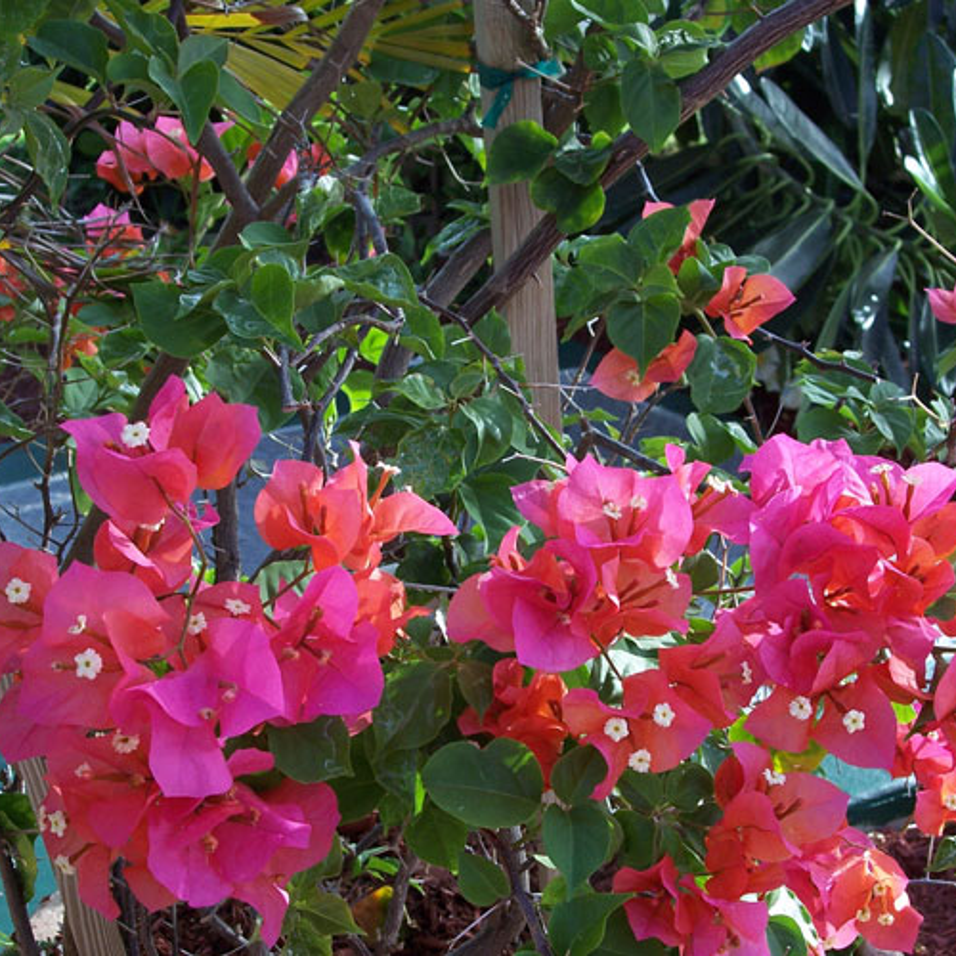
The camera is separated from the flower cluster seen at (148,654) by 91.2 centimetres.
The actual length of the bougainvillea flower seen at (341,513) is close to 10.2 centimetres.
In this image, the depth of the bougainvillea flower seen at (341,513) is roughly 96.7 centimetres.
